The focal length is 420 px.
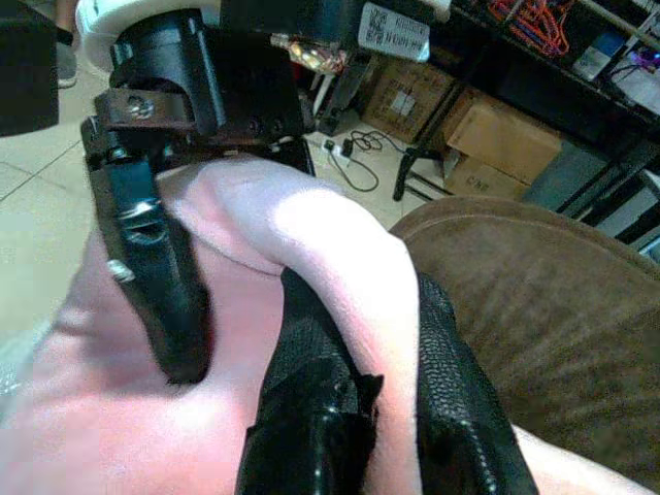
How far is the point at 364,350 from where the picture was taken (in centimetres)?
6.0

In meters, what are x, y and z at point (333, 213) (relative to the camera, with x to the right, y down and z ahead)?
(0.001, -0.005, 0.074)

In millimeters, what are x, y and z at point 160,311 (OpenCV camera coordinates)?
(-44, 18, 109)

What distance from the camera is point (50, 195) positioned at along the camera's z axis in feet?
3.52

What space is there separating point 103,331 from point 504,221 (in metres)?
0.62

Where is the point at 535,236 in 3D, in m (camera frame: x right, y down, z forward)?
(0.302, -0.010, 0.619)

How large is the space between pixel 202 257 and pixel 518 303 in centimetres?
59.3

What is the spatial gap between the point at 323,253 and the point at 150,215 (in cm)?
6.3

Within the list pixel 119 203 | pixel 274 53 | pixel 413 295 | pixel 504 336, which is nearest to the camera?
pixel 413 295

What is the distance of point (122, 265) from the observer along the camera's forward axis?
4.19 inches

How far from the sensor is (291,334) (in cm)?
6.5

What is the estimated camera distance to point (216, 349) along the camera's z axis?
0.12m

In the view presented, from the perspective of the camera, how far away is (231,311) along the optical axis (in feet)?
0.37

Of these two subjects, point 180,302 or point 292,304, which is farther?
point 180,302

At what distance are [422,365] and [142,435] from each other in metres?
0.08

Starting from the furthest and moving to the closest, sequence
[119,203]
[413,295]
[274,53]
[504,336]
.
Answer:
[504,336]
[274,53]
[119,203]
[413,295]

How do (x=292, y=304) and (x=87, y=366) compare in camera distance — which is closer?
(x=292, y=304)

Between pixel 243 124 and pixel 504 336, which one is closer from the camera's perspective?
pixel 243 124

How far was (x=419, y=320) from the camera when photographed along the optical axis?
6.4 cm

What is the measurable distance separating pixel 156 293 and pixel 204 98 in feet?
0.17

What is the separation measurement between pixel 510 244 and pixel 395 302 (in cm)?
61.9

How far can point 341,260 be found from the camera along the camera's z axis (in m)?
0.07

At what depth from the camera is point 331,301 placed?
6.5 cm
